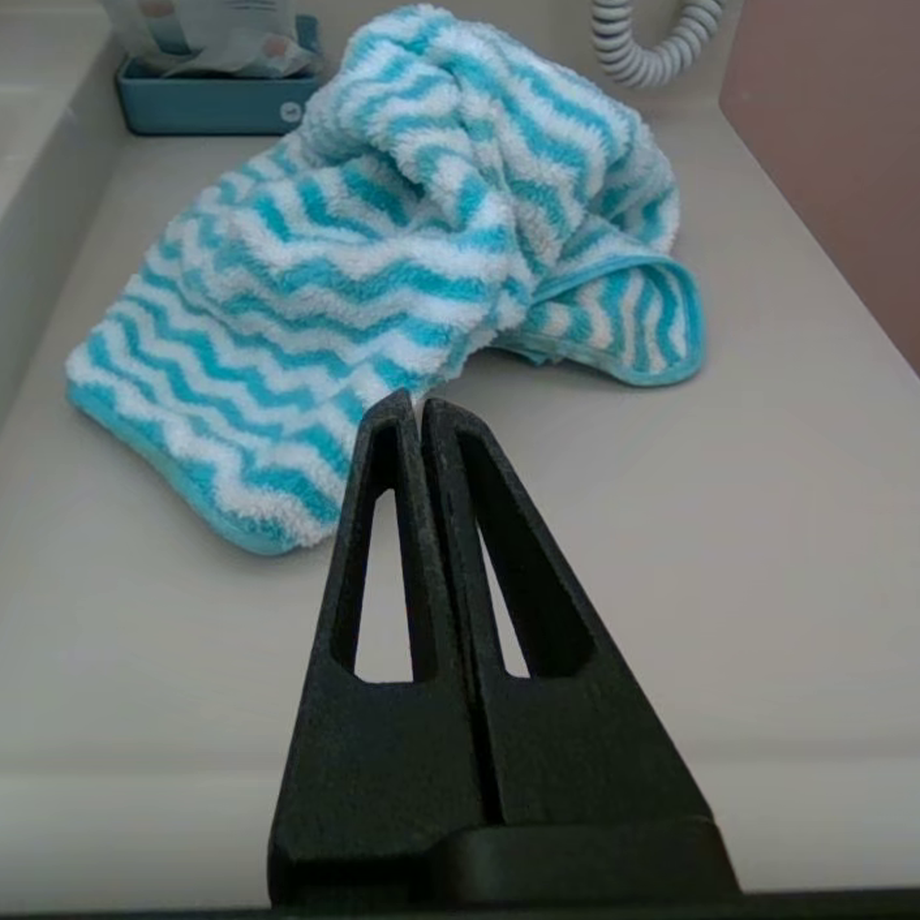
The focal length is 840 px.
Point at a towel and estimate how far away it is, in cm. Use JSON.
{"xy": [375, 270], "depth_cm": 27.2}
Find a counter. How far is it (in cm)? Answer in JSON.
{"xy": [766, 568], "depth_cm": 27.8}
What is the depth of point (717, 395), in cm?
33.4
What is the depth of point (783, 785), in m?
0.224
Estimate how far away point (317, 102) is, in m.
0.306
